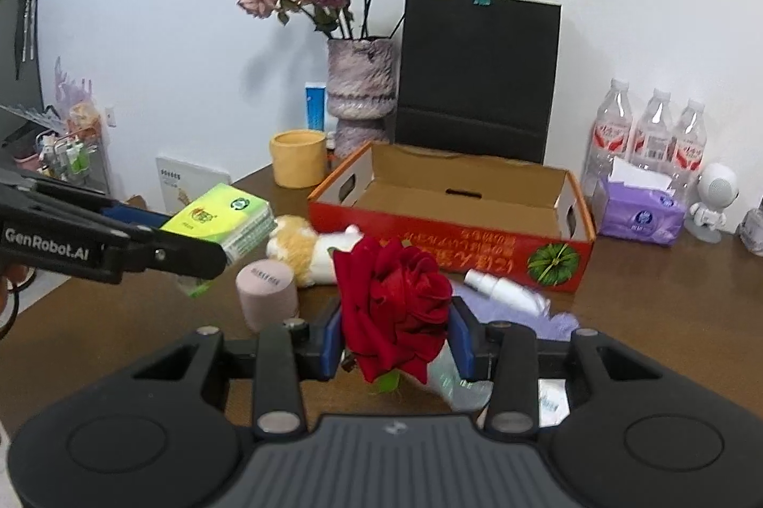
The red rose at <395, 295> narrower than 70mm?
1. Yes 2. No
1. Yes
Depth check: is the red cardboard box at <508, 218> closer to or farther from the camera than the red rose at <395, 295> is? Select closer or farther.
1. closer 2. farther
2. farther
In the picture, does the path from the red cardboard box at <508, 218> to the red rose at <395, 295> go down or up?
1. down 2. up
1. down
